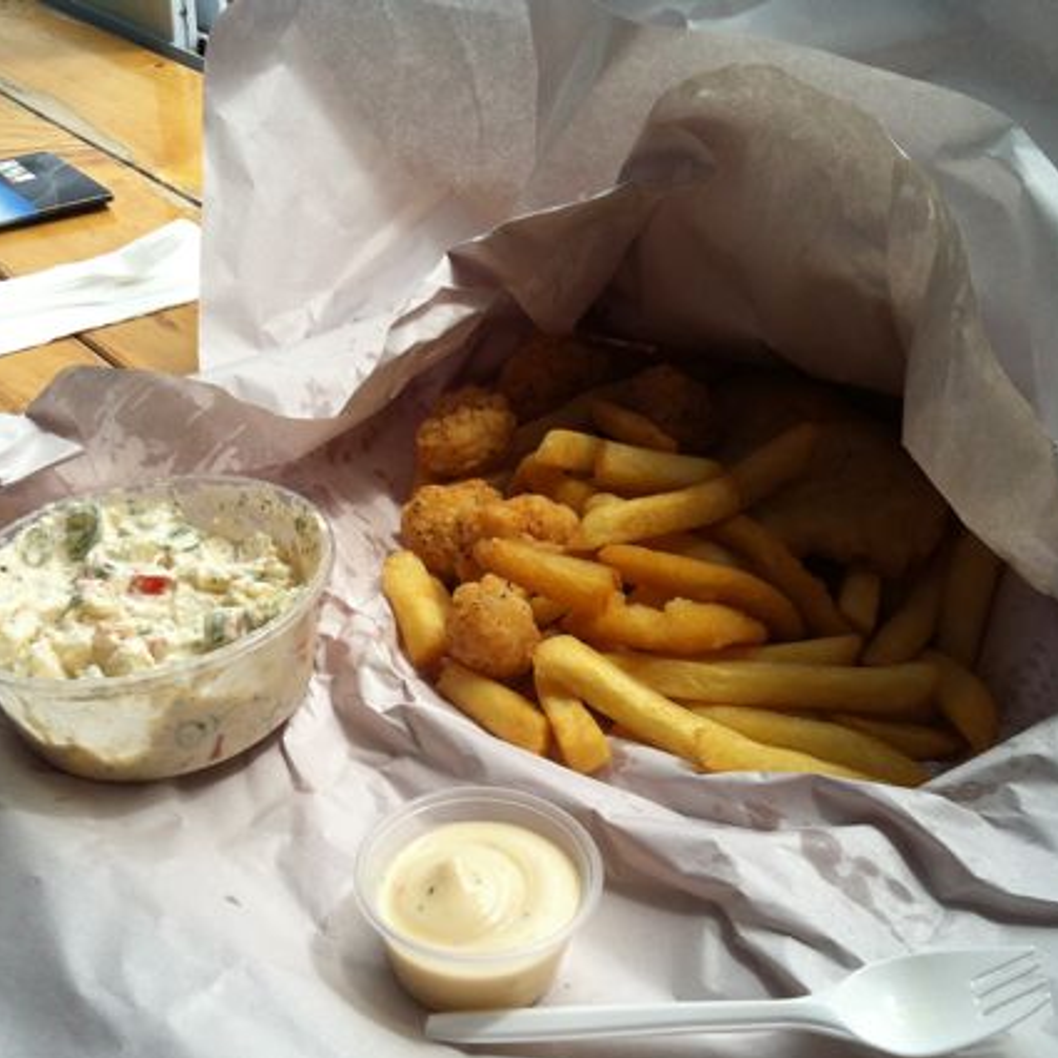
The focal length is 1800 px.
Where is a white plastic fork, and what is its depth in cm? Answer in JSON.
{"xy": [840, 1011], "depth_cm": 44.0}
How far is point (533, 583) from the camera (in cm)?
54.5
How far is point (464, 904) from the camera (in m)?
0.460
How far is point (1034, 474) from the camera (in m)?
0.504
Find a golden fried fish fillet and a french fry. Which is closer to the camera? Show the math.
Golden fried fish fillet: at (860, 501), depth ≈ 58.6 cm
French fry: at (792, 685), depth ≈ 53.1 cm
Depths: 53.1 < 58.6
Closer: french fry
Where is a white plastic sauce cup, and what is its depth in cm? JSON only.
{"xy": [476, 964], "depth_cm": 44.4}
